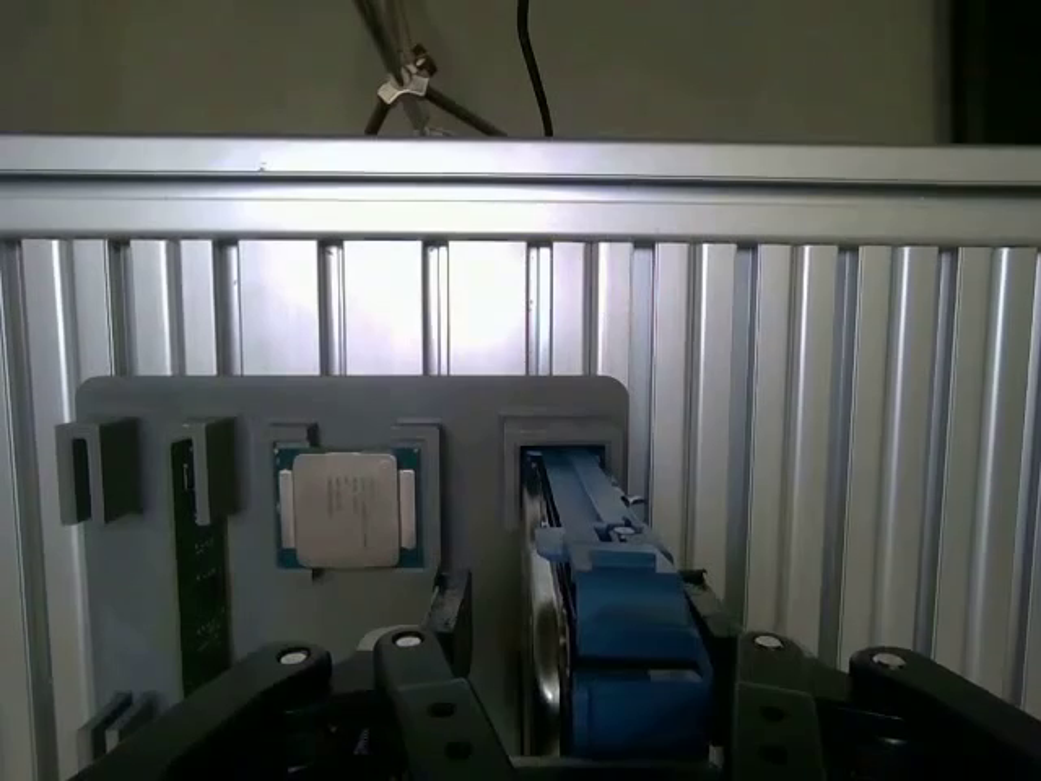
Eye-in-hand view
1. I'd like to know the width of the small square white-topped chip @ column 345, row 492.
3.6 centimetres
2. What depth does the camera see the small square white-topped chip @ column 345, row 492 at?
22.4 centimetres
